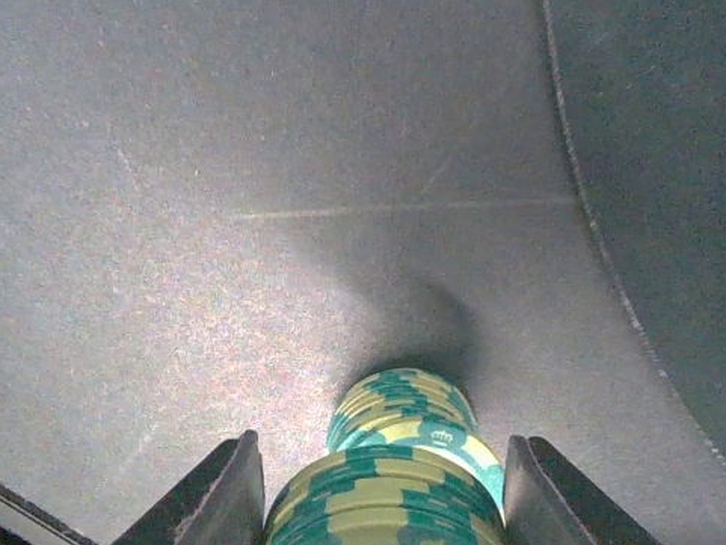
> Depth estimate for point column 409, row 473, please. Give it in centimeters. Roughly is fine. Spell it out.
nine centimetres
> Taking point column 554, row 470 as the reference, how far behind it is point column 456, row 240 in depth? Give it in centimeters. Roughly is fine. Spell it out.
eight centimetres
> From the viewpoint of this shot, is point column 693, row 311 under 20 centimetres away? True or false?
true
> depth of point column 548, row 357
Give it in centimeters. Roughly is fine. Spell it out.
sixteen centimetres
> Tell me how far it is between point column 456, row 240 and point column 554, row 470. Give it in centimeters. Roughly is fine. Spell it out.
nine centimetres
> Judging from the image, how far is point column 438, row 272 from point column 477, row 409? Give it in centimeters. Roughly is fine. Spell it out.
four centimetres
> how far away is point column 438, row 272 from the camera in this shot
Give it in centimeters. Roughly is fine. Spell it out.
sixteen centimetres
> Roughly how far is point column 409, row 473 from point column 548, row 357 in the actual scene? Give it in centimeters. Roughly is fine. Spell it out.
nine centimetres
